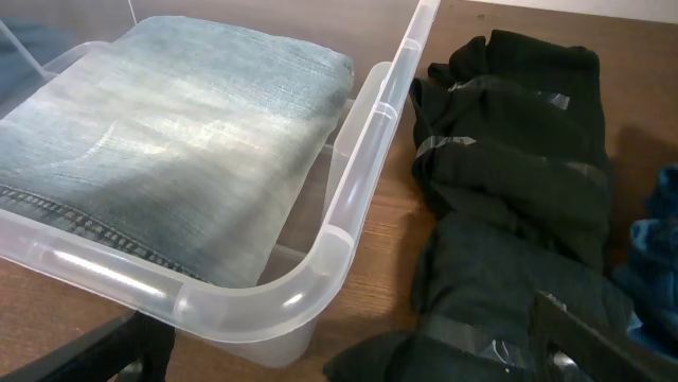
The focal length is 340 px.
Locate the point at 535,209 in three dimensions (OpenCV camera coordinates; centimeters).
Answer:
(12.9, 1.3, 22.0)

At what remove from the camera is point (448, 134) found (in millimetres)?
276

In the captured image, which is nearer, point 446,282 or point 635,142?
point 446,282

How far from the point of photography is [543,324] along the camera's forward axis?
83 millimetres

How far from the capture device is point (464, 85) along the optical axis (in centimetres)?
29.5

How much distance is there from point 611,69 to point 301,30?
388 mm

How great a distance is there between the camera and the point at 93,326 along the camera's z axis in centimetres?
20.1

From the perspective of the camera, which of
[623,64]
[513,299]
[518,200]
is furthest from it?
[623,64]

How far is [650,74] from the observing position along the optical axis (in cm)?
41.3

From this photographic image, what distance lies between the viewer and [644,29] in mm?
493

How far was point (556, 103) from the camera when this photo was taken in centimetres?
26.8

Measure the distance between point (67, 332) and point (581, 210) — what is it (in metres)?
0.32

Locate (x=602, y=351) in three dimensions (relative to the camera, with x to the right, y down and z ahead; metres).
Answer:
(0.051, 0.031, 0.066)

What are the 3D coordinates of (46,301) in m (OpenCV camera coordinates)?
(-0.178, 0.069, 0.209)

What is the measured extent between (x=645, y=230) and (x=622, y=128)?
17.1 centimetres

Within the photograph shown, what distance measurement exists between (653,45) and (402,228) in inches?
19.22

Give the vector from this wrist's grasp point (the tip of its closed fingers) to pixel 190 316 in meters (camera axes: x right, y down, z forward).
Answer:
(-0.044, 0.004, 0.010)

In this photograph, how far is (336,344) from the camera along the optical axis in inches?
7.94

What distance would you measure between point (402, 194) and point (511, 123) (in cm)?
10.0

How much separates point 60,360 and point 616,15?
28.34 inches

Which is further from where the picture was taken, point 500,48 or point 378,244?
point 500,48

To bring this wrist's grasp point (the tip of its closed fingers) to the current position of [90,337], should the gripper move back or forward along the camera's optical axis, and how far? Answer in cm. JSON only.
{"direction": "back", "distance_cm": 2.7}

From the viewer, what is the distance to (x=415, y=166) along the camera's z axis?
0.27m

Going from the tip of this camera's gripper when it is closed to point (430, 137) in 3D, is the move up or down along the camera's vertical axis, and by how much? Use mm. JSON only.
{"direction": "up", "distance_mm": 75}

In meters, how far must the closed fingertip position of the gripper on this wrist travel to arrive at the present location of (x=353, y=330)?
0.12

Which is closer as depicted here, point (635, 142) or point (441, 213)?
point (441, 213)

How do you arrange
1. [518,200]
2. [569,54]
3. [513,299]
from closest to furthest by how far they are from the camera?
1. [513,299]
2. [518,200]
3. [569,54]
